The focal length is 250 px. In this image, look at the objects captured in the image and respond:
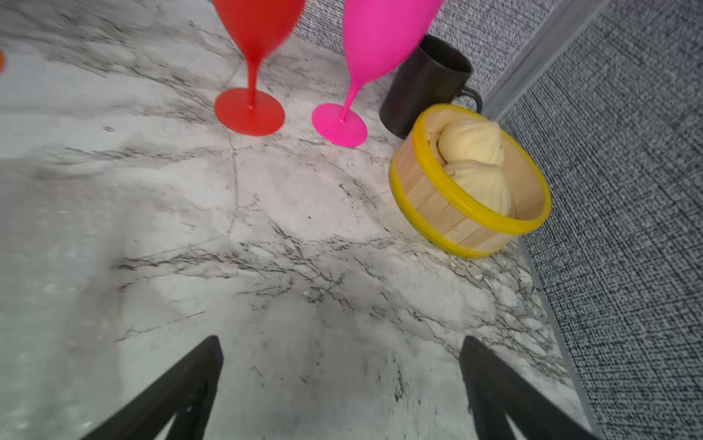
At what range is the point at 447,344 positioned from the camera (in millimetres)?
208

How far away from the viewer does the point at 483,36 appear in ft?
1.261

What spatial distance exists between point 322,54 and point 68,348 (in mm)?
437

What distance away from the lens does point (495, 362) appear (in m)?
0.078

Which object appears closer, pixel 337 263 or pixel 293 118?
pixel 337 263

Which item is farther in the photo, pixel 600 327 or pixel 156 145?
pixel 600 327

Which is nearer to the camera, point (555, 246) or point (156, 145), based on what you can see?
point (156, 145)

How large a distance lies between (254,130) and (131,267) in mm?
162

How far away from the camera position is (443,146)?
0.988ft

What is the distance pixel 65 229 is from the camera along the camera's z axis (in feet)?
0.546

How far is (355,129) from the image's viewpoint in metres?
0.326

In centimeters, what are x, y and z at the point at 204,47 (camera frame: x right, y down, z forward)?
(-18.0, -20.1, 32.0)

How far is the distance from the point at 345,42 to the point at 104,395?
0.296 metres

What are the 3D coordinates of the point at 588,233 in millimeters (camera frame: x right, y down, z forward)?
(315, 25, 314)

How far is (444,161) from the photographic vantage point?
1.008 feet

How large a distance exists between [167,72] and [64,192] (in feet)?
0.539

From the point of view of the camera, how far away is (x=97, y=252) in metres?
0.165

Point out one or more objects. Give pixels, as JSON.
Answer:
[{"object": "pink glass", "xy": [380, 41]}]
